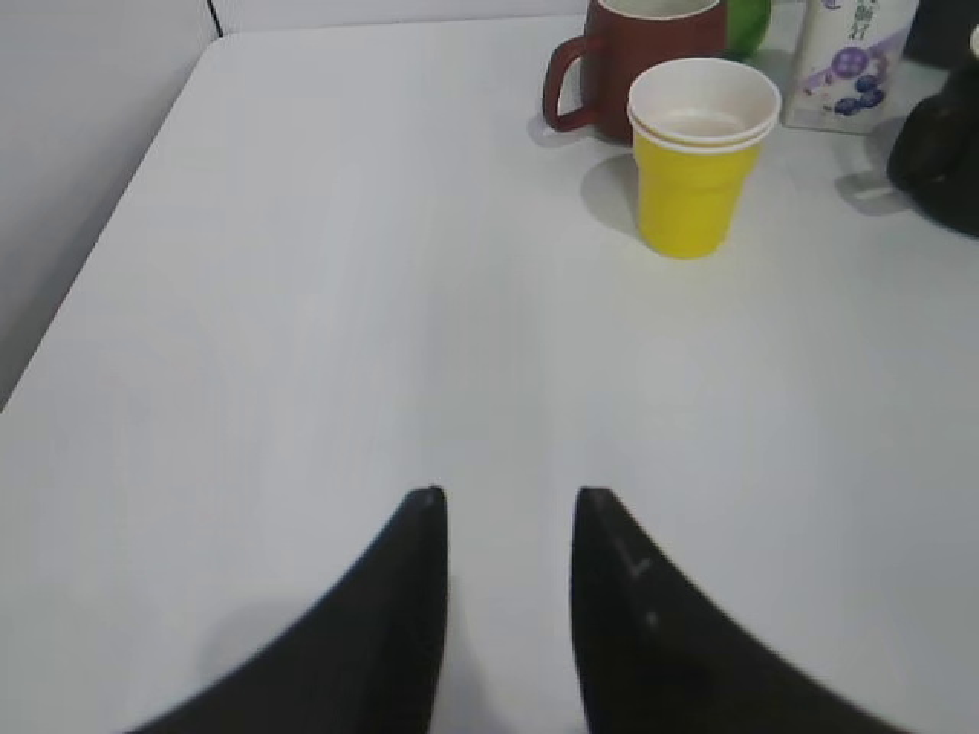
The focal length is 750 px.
The width of the cup at (695,184) is 62 mm.
